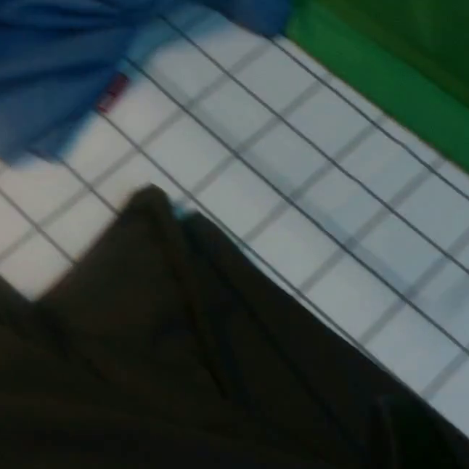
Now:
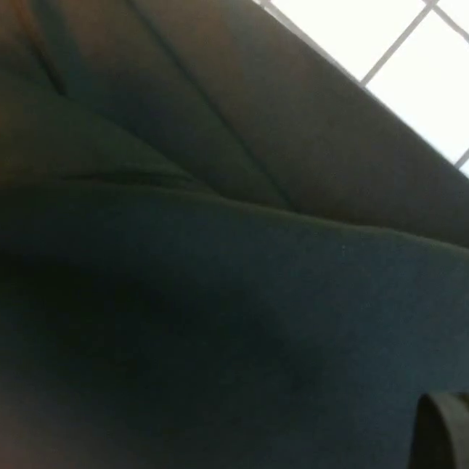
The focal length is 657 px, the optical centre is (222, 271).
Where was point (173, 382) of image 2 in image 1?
out of view
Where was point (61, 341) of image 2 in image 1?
out of view
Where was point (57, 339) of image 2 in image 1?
out of view
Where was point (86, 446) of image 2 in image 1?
out of view
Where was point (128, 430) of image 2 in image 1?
out of view
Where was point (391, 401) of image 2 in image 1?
out of view
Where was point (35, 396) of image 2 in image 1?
out of view
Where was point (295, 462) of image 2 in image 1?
out of view
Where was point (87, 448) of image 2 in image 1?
out of view
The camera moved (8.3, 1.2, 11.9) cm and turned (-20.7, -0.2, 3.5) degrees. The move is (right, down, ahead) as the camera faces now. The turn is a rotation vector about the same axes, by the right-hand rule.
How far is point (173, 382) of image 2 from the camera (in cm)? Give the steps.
Match in image 1: out of view, so can't triangulate
Depth: about 24.1 cm
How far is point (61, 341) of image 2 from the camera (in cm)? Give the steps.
Match in image 1: out of view, so can't triangulate
Depth: about 23.6 cm
